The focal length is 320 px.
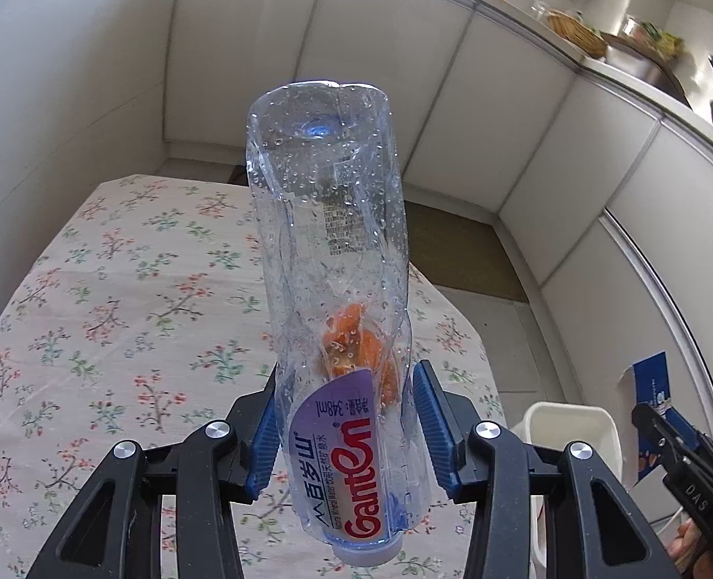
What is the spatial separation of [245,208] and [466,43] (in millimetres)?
769

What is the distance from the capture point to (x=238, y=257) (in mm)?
361

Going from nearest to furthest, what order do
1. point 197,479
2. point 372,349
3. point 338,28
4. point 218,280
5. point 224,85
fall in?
point 197,479 → point 372,349 → point 218,280 → point 338,28 → point 224,85

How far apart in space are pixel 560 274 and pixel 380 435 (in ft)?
2.980

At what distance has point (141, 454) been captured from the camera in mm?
60

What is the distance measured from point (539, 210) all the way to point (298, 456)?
105.3 centimetres

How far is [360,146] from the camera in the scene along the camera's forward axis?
87mm

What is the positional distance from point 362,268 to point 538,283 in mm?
954

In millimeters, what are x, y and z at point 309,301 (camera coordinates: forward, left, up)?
(86, 13, -3)

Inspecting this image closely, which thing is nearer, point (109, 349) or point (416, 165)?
point (109, 349)

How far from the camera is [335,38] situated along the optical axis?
66.1 cm

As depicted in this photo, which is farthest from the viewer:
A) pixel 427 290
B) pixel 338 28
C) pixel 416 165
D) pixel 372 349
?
pixel 416 165

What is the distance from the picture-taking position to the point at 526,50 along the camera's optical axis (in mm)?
654

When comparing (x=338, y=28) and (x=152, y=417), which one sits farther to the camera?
(x=338, y=28)

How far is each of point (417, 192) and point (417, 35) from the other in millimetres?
535

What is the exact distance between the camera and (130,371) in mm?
243

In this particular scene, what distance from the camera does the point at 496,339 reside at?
0.797 metres

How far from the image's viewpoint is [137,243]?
12.97 inches

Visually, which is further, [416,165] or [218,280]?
[416,165]

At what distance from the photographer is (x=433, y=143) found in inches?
36.15

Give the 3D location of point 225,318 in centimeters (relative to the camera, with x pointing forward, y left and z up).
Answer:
(31.1, 13.3, -3.0)

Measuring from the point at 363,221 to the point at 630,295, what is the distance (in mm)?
768

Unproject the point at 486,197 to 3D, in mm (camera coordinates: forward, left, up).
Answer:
(1070, -467, 332)
